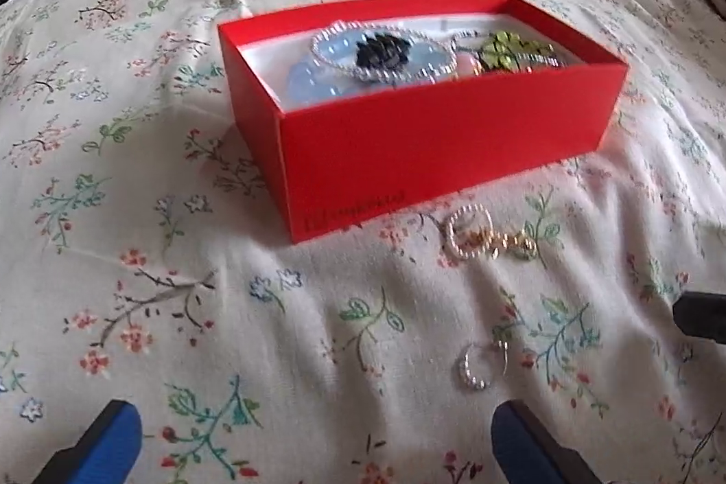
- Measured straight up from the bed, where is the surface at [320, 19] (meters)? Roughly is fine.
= 0.05
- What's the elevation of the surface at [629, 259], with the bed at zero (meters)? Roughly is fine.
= 0.00
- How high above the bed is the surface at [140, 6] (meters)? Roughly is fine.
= 0.02
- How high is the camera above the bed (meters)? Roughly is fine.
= 0.12
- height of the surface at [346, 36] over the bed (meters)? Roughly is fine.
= 0.05
